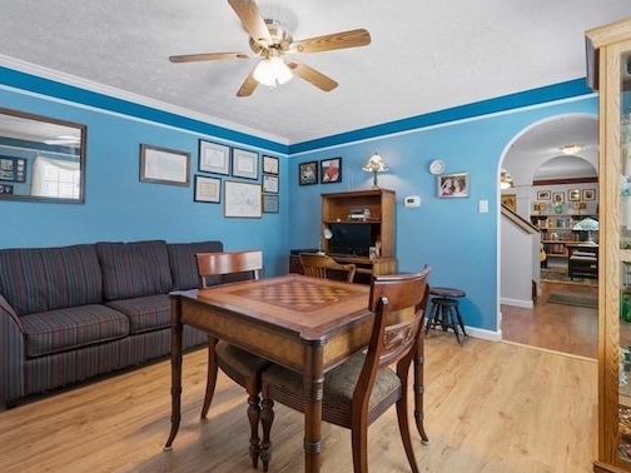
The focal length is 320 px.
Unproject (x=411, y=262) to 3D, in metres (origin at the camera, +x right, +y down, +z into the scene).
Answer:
(1.11, 0.30, 3.94)

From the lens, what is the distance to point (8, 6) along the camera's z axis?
1.75 metres

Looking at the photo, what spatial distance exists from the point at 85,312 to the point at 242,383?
1.57m

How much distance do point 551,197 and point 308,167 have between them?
7378mm

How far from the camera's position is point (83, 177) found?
2758mm

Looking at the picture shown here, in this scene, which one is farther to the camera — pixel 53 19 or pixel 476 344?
pixel 476 344

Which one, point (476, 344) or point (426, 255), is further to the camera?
point (426, 255)

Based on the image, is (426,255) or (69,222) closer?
(69,222)

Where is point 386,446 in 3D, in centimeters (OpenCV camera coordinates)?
(36, 108, 173)

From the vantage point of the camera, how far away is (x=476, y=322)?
3.47 metres

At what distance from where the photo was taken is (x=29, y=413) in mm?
1777

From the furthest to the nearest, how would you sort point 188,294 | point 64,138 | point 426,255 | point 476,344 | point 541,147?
point 541,147 > point 426,255 > point 476,344 > point 64,138 > point 188,294

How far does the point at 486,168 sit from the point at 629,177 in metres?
1.90

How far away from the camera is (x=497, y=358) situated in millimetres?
2912

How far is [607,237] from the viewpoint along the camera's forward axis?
154cm

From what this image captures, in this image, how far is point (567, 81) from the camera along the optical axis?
2.96 metres

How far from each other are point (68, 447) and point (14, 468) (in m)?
0.21

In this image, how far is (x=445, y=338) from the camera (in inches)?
133

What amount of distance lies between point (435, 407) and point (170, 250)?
2.67m

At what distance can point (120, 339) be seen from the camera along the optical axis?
2.26 m

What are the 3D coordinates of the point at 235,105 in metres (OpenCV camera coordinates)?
(-0.87, -1.42, 3.41)

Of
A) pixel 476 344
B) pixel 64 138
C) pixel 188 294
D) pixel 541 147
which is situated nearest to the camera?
pixel 188 294

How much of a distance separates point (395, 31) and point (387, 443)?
8.07 ft
